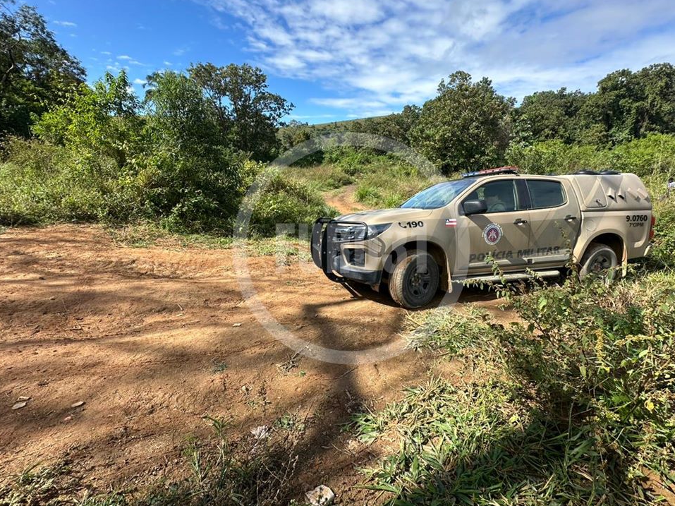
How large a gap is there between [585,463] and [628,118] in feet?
161

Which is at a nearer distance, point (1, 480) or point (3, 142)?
point (1, 480)

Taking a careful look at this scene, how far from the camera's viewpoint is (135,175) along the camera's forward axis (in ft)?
28.0

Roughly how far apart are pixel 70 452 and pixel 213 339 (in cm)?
141

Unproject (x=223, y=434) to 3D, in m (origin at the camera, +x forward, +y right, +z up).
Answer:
(2.10, -0.70, -1.12)

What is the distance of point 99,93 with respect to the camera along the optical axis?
8.72m

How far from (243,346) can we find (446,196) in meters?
3.13

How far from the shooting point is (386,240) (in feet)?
12.7

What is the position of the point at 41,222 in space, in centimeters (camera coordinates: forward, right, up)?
(725, -622, 65)

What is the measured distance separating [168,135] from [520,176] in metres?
7.83

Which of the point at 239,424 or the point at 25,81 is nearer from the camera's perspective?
the point at 239,424

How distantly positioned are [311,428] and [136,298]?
3.14 meters

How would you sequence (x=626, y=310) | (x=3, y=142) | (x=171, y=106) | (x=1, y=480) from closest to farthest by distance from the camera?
1. (x=1, y=480)
2. (x=626, y=310)
3. (x=171, y=106)
4. (x=3, y=142)

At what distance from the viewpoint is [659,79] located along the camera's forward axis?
37.8m

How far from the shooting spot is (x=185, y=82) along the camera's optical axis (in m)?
7.90

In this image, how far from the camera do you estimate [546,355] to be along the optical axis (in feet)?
6.86

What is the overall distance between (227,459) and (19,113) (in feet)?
85.5

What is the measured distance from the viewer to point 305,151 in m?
26.0

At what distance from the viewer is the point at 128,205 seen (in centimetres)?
803

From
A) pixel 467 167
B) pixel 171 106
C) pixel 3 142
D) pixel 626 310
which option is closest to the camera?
pixel 626 310

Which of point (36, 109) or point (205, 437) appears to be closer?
point (205, 437)

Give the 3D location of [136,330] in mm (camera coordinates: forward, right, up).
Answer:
(3542, -2072, -798)

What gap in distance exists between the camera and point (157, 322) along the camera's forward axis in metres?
3.72
